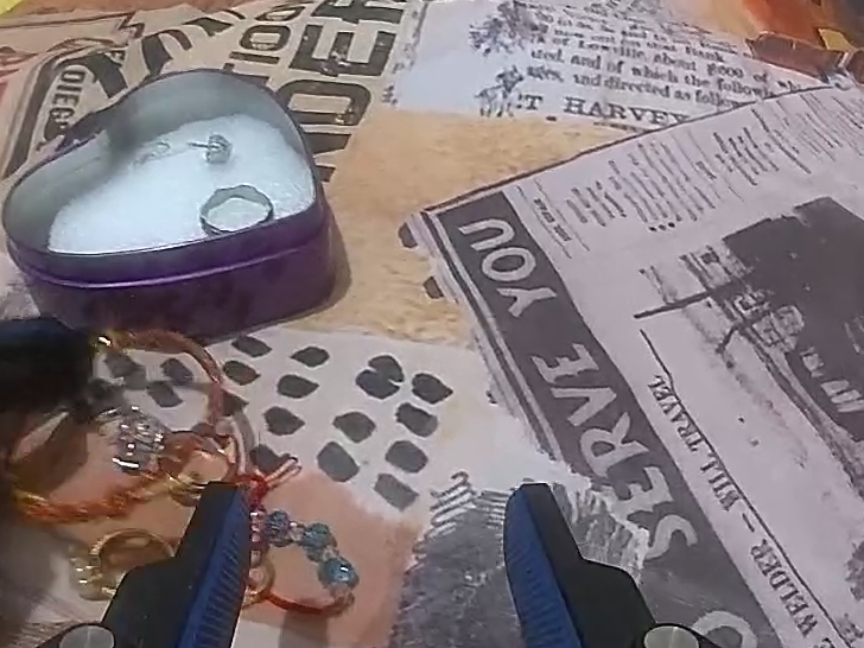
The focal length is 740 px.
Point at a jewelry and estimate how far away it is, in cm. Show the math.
Position in the image: (216, 213)
Edge pixels: (198, 218), (270, 200)
Span in pixels = sqrt((270 - 198)^2 + (218 - 200)^2) = 74 px
Actual span: about 2.2 cm
Depth = focal length * actual span / span in pixels = 740 * 2.2 / 74 = 22.0 cm
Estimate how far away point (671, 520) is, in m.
0.15
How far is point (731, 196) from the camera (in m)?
0.22
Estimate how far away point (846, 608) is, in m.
0.12
